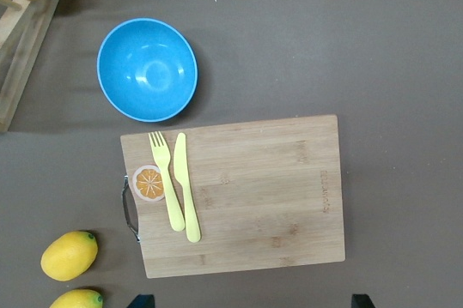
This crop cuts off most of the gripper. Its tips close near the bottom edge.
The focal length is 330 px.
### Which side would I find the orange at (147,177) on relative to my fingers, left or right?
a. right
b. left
b.

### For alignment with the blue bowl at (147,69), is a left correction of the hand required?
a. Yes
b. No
a.

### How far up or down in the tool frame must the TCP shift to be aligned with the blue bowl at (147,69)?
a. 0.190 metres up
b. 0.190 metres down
a.

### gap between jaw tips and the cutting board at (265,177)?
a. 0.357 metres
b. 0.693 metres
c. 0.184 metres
a.

